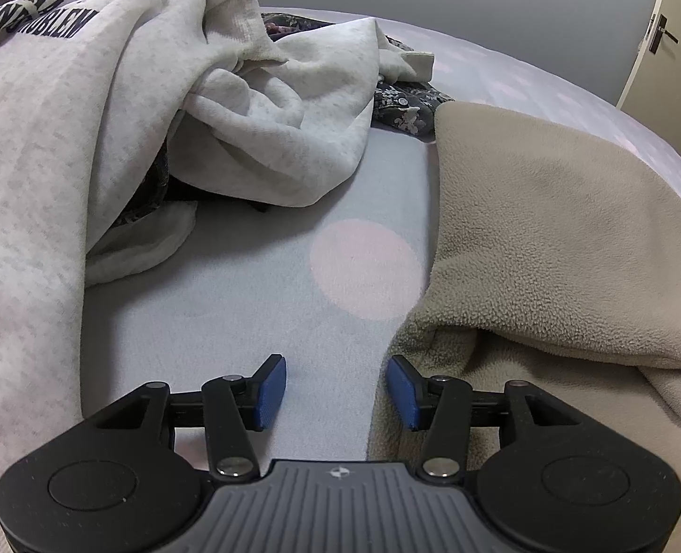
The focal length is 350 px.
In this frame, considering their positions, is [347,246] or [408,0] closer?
[347,246]

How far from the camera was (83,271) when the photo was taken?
0.103 meters

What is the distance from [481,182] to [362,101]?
0.134 m

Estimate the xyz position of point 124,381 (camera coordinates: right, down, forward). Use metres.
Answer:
(-0.104, 0.050, 0.140)

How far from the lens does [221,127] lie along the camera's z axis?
0.153m

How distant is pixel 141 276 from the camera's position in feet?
0.586

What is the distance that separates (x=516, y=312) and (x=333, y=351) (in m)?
0.090

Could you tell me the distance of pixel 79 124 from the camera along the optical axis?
3.85 inches

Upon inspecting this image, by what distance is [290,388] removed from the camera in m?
0.153

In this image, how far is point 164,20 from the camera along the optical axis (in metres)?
0.126

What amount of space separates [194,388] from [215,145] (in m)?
0.124

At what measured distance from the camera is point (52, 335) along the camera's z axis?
0.286ft

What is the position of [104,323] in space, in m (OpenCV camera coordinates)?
(-0.127, 0.025, 0.156)

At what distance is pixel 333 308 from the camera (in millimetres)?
183

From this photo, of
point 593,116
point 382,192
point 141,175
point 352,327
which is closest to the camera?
point 141,175

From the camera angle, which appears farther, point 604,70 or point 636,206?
point 604,70

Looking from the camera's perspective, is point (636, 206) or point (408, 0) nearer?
point (636, 206)

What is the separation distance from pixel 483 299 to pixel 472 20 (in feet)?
5.782

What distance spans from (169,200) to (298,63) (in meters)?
0.158

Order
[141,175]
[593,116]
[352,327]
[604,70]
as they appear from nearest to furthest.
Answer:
1. [141,175]
2. [352,327]
3. [593,116]
4. [604,70]

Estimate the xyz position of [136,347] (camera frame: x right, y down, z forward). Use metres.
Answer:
(-0.103, 0.035, 0.152)

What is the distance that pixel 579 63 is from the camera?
1214 mm

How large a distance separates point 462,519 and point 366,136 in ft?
0.897
